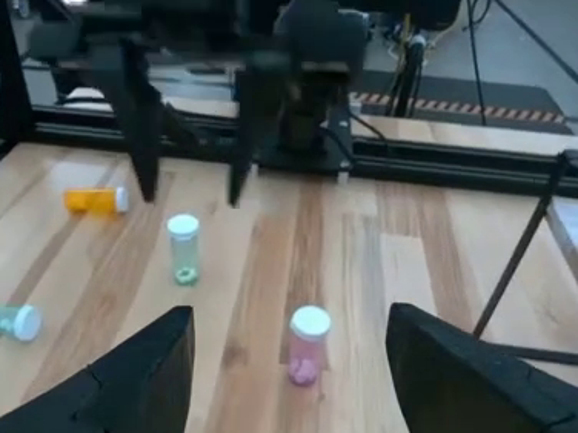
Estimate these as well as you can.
range to the surface at (366, 393): 37 centimeters.
the surface at (283, 211) to the surface at (255, 347) straight line: 19 centimeters.
camera proximity the surface at (14, 367) vs the surface at (182, 329): The surface at (182, 329).
depth to the surface at (255, 347): 39 centimeters.
the surface at (182, 329) distance from the surface at (215, 360): 31 centimeters.
nearest pick (the surface at (283, 211), the surface at (215, 360)): The surface at (215, 360).
